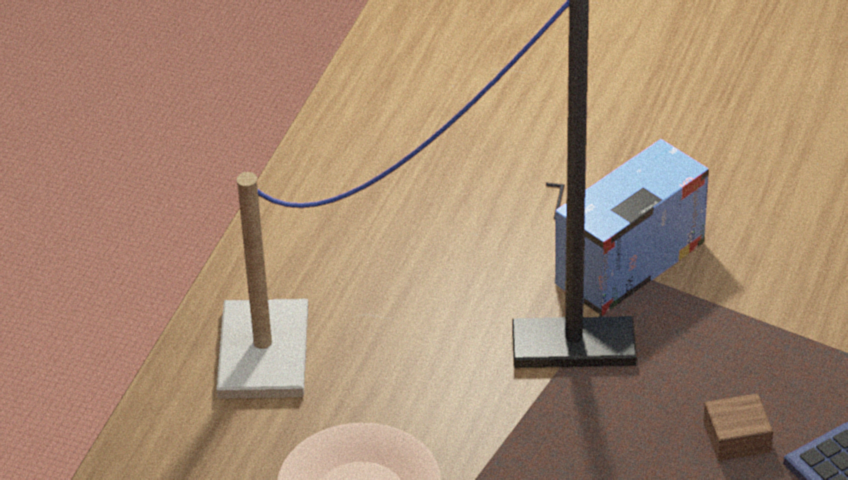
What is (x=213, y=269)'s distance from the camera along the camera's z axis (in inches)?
100.32

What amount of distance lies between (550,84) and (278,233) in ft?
1.152

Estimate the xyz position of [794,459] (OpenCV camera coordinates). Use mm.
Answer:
(327, 193, 2327)

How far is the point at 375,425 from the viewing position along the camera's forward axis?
93.01 inches

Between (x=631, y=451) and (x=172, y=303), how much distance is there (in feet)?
4.896

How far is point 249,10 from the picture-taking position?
4.237 m

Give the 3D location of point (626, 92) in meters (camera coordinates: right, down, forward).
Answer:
(0.209, -0.152, 2.727)

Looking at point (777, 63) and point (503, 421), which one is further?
point (777, 63)

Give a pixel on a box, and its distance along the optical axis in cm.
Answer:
(637, 224), 244.7 cm

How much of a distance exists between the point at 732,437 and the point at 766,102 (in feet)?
1.640

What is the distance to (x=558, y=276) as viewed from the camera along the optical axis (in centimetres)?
250.7

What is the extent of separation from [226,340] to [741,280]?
0.493 metres

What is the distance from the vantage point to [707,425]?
236.5 centimetres

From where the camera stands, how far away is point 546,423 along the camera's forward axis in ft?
7.828

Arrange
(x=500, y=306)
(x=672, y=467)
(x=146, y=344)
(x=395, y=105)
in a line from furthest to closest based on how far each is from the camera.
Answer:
(x=146, y=344) > (x=395, y=105) > (x=500, y=306) > (x=672, y=467)

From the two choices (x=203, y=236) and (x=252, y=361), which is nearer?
(x=252, y=361)

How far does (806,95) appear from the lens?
2.715 metres

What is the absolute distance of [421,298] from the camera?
2.511m
